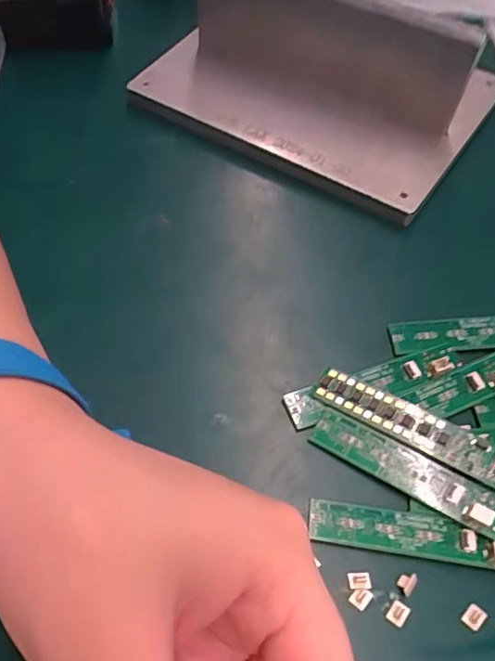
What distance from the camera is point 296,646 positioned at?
0.102 metres

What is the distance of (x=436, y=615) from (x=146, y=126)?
0.304 meters

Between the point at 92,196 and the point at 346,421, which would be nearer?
the point at 346,421

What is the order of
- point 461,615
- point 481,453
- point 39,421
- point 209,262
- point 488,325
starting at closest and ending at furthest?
point 39,421, point 461,615, point 481,453, point 488,325, point 209,262

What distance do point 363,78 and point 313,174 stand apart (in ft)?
0.232

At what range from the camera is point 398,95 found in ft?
1.058

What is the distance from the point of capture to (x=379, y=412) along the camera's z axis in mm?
228

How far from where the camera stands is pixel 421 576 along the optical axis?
0.642 feet

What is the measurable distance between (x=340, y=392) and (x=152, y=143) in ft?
0.646

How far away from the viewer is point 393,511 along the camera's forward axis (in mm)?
208

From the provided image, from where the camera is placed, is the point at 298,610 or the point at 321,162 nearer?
the point at 298,610

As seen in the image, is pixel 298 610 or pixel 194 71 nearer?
pixel 298 610

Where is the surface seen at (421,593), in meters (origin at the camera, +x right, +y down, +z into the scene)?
(0.065, 0.100, 0.193)

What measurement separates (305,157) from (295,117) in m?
0.037

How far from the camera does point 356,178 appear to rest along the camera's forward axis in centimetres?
31.3

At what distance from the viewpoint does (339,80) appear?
34.2 centimetres

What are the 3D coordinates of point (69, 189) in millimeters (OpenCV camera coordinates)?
(-111, -85, 324)

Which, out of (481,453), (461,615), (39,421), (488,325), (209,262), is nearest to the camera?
(39,421)

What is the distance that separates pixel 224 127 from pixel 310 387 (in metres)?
0.180

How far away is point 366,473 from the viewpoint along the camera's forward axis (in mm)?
217

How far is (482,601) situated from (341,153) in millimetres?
244

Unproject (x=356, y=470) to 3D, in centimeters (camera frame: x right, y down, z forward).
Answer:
(4.5, 5.9, 21.9)

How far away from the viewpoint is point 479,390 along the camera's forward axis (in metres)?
0.242
